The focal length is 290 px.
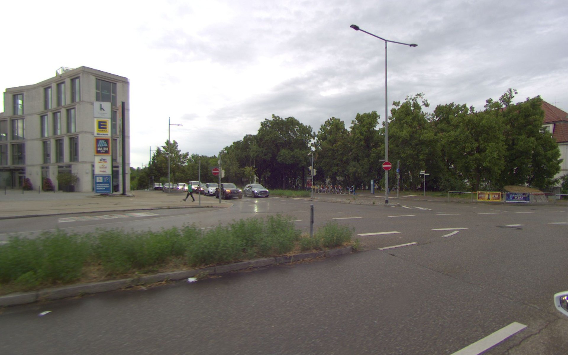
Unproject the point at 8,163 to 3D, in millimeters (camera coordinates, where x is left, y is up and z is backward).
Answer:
(44216, 2453, -46428)

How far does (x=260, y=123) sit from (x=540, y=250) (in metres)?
53.1

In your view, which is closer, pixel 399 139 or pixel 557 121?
pixel 399 139

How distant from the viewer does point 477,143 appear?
106 ft

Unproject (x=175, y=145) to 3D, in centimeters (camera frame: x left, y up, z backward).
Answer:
(1696, 503, -4455)

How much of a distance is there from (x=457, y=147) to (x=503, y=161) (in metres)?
9.30

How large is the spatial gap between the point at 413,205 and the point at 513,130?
2908 cm

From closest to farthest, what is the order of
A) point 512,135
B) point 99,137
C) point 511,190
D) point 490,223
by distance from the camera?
point 490,223
point 511,190
point 99,137
point 512,135

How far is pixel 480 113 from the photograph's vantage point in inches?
1296

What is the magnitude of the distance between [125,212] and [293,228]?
1085 centimetres

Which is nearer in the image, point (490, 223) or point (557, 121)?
point (490, 223)

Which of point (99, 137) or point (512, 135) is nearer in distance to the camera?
point (99, 137)

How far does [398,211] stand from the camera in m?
14.4

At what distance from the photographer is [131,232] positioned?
8776 millimetres

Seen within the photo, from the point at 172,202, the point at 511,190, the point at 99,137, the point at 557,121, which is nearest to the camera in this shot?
the point at 172,202

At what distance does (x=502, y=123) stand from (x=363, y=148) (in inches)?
809

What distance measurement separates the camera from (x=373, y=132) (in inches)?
2137

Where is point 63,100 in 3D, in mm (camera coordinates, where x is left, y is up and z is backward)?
(32293, 11079, -42209)

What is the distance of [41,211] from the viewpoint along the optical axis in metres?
15.1

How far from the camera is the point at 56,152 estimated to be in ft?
144

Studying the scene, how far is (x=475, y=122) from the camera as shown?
32979 millimetres

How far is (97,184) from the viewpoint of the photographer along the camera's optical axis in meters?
30.7

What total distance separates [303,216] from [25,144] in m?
56.0
